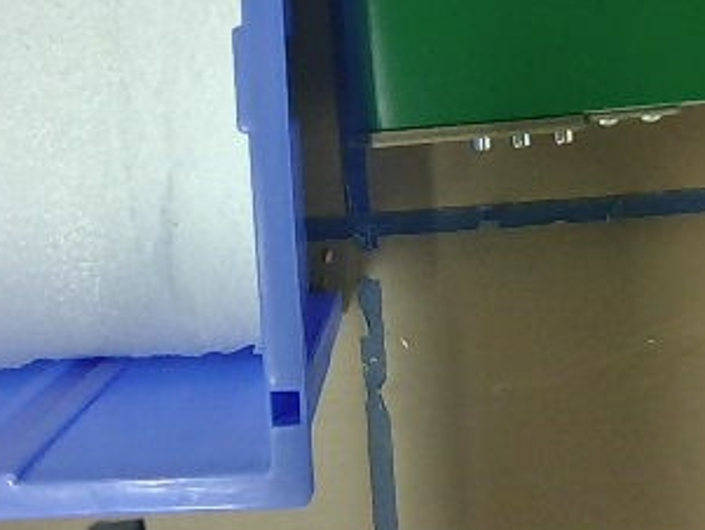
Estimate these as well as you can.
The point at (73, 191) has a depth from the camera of 44.1 centimetres.
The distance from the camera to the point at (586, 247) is 45.2 centimetres.
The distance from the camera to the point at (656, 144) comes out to 43.9 centimetres.
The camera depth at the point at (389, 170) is 44.8 centimetres.
